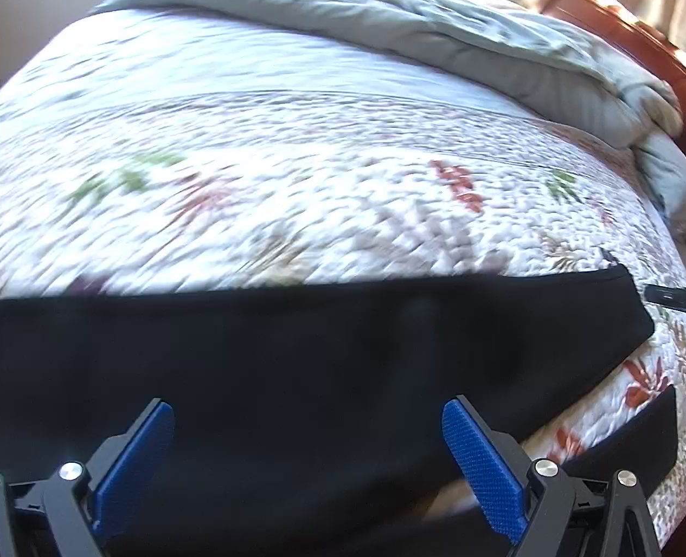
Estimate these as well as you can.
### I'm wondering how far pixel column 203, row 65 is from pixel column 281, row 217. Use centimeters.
46.3 cm

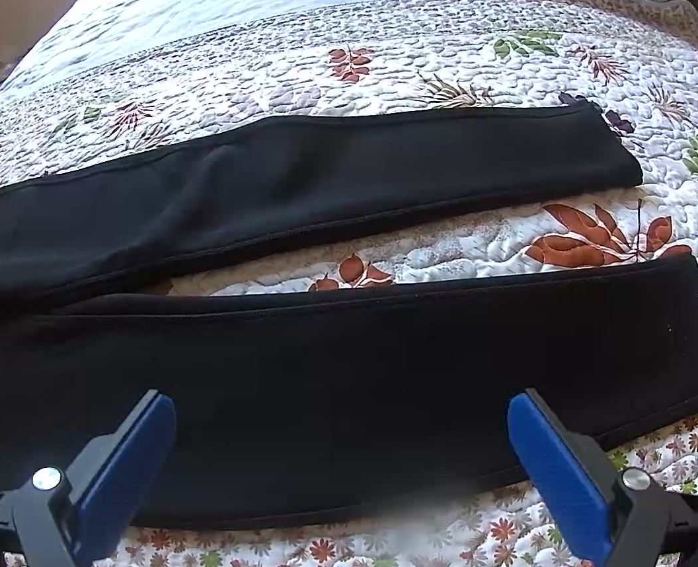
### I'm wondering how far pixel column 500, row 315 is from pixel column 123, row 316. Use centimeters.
24.8 cm

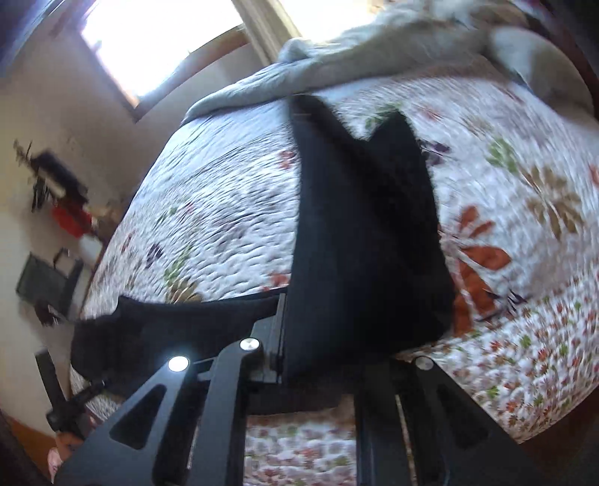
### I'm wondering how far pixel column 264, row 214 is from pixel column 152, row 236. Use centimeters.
37.1 cm

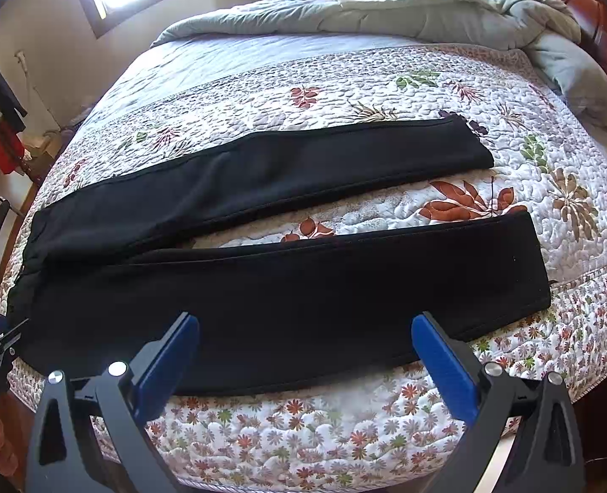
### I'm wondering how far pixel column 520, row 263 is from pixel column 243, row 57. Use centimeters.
85.4 cm

